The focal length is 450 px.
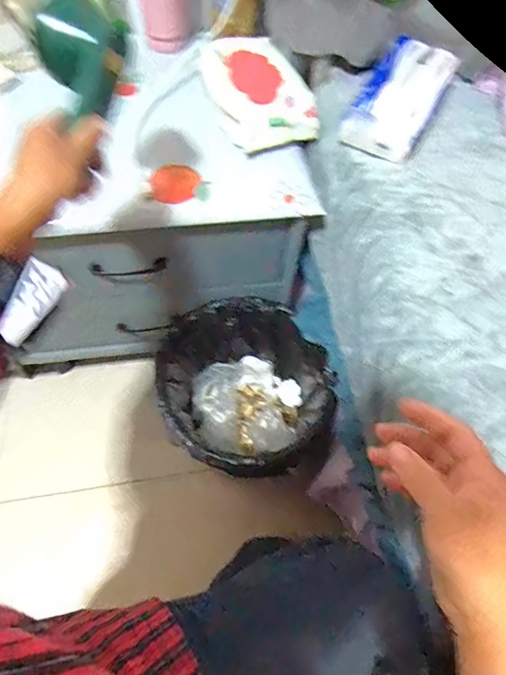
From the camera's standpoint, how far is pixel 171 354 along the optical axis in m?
0.777

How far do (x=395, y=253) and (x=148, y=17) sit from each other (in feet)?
1.866

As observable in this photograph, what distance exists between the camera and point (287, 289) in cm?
73.3

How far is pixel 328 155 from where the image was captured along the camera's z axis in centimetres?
58.3

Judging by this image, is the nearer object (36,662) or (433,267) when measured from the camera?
(36,662)

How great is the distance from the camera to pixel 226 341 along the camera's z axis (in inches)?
30.73

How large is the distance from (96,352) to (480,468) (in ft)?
2.319

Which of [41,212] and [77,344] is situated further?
[77,344]

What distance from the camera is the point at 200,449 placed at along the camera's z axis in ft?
2.073

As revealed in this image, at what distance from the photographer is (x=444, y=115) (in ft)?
1.914

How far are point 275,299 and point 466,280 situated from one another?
33.6cm

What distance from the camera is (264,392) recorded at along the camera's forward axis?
0.864 metres

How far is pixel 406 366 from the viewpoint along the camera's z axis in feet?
1.495

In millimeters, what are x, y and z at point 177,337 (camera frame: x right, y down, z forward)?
(-130, 1, 768)

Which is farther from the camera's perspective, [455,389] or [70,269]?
[70,269]

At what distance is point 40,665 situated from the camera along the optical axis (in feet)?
0.708

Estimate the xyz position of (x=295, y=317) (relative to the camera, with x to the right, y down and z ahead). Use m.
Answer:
(0.065, -0.031, 0.680)

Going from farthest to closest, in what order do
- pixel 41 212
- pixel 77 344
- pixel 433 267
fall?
1. pixel 77 344
2. pixel 433 267
3. pixel 41 212

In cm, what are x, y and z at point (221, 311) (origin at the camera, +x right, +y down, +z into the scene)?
(-5.3, -4.3, 75.2)

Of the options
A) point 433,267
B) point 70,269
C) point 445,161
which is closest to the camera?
point 433,267

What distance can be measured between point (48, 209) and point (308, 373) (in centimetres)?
52.3

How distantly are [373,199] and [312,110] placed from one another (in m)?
0.171

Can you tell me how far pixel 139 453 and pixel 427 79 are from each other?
0.789 meters
